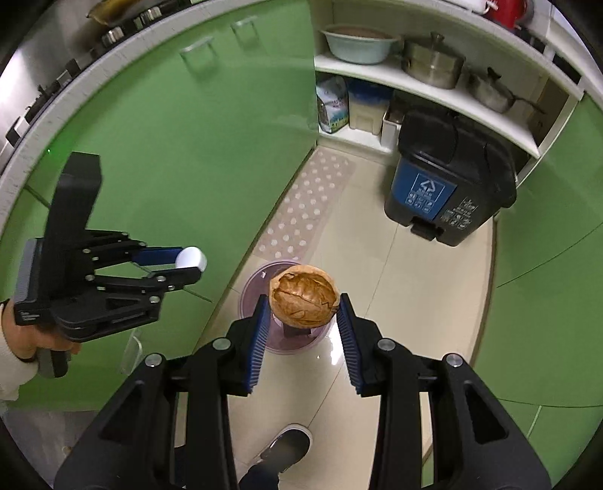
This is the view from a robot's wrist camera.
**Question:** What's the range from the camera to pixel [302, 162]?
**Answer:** Somewhere near 101.6 centimeters.

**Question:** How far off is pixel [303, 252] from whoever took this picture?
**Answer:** The camera is 84.3 centimeters from pixel [303, 252].

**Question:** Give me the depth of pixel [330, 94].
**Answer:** Approximately 81.2 centimeters.

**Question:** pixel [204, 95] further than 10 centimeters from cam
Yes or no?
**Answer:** Yes.

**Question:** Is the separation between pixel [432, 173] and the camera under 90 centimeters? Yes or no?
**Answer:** Yes.

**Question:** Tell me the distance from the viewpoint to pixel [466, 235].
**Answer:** It's roughly 68.6 centimeters from the lens.

